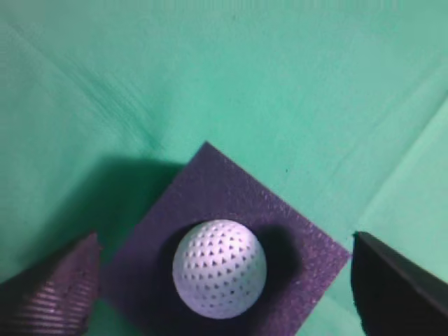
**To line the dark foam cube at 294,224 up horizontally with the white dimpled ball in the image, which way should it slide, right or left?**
Left

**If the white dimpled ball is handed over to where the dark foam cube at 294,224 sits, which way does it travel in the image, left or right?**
Right

